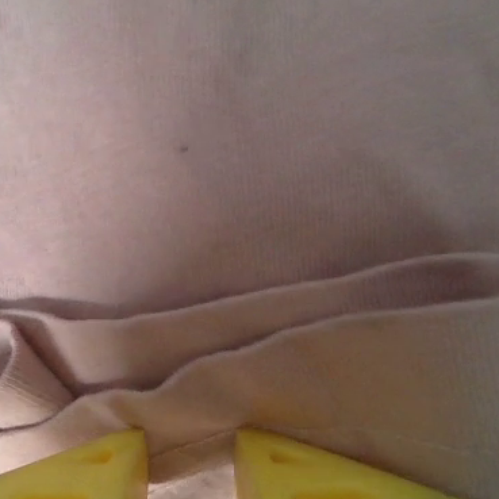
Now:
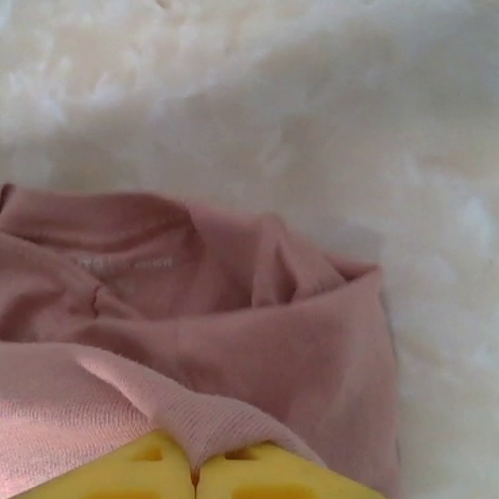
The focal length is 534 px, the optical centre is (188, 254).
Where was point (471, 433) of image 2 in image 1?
out of view
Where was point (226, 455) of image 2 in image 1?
on the gripper
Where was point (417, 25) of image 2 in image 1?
out of view
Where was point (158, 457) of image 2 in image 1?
on the gripper
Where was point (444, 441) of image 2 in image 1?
out of view
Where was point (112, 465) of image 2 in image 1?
on the gripper
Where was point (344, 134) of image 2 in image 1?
out of view
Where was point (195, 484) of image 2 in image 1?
on the gripper
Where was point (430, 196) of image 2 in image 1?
out of view
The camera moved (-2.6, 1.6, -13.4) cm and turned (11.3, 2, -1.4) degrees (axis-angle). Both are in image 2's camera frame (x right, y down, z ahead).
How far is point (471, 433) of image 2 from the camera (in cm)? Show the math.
Same point in image 1: out of view, so can't triangulate
Depth ≈ 19.4 cm
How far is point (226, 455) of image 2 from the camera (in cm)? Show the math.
Same point in image 1: it moves with the camera, so can't triangulate
Depth ≈ 8.0 cm
